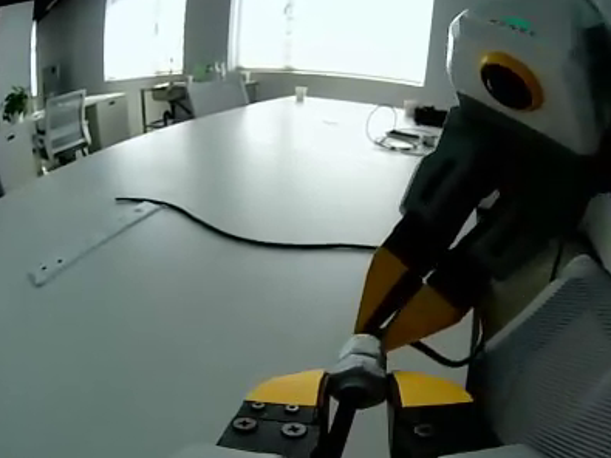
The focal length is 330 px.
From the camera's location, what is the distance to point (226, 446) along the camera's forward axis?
67mm

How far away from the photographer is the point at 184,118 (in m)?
3.174

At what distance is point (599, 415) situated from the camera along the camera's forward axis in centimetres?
12.8

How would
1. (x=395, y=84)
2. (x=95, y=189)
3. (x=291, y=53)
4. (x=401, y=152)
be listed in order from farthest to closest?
(x=291, y=53), (x=395, y=84), (x=401, y=152), (x=95, y=189)

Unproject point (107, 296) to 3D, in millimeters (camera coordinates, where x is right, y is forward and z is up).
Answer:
(-272, 380, -89)

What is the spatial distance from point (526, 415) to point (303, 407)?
0.787 ft

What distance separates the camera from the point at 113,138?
309.7 centimetres

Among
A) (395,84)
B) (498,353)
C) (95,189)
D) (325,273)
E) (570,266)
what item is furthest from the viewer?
(395,84)

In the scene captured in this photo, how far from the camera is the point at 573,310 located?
0.199 metres

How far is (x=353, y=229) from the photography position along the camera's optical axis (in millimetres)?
541

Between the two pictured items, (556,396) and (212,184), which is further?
(212,184)

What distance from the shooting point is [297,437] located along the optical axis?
0.071 m

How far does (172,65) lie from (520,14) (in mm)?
3929

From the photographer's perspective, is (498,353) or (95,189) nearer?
(498,353)

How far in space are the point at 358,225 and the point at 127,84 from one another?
438.7 cm

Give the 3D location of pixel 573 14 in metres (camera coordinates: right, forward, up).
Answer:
(0.086, 0.064, 0.074)

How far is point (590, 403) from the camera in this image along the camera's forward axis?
142 mm

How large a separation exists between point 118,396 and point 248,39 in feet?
10.379

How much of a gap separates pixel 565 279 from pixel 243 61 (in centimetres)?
321.4

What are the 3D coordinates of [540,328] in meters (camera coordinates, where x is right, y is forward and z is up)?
(0.208, 0.229, -0.092)

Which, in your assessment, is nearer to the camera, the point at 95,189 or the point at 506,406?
the point at 506,406

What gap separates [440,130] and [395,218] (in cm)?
98.7

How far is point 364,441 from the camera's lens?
0.760ft
